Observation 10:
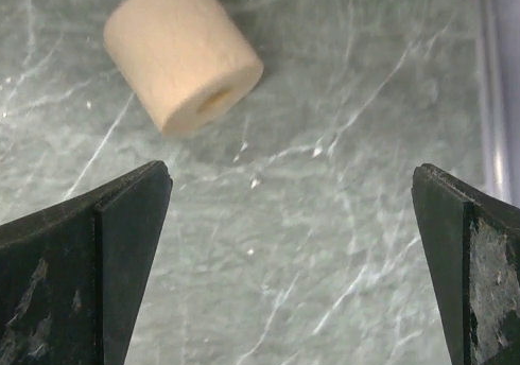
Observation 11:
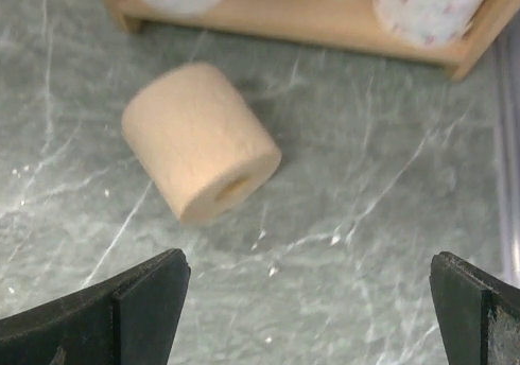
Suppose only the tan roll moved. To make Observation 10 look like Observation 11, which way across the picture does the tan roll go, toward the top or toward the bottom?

toward the bottom

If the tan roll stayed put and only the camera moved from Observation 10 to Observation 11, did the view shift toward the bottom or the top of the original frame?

the top

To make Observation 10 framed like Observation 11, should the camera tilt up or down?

up

